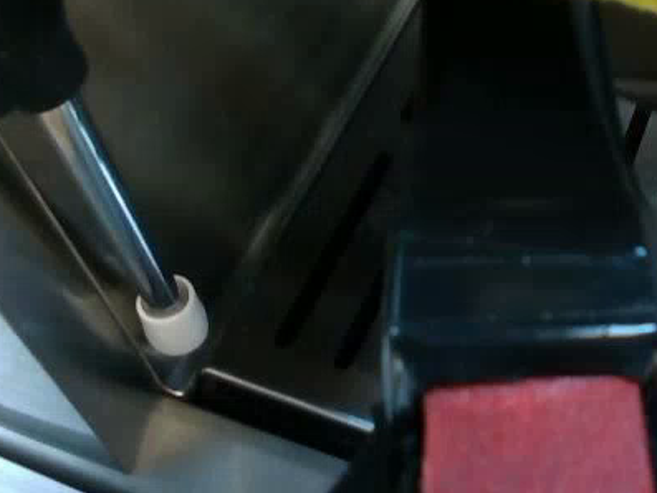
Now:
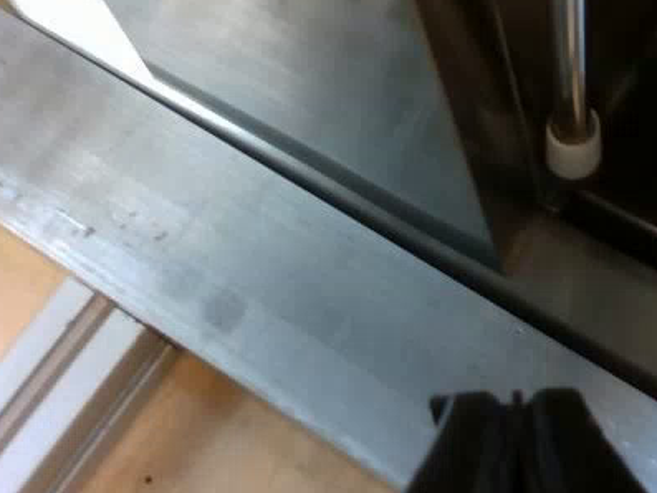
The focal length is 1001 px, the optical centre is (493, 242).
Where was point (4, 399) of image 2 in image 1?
out of view
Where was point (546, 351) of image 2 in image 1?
out of view
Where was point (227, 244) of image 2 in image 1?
out of view
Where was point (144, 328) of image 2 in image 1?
out of view
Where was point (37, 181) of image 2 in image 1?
out of view
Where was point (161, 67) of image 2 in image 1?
out of view
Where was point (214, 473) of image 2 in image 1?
out of view
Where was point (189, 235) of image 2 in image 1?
out of view
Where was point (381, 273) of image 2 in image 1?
out of view
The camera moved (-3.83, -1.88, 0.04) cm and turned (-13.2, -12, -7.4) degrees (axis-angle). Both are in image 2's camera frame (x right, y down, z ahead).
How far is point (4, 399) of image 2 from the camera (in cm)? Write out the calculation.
In image 1: out of view, so can't triangulate
Depth by eye ~ 27.5 cm
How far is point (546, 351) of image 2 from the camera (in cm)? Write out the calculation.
In image 1: out of view, so can't triangulate
Depth by eye ~ 24.2 cm
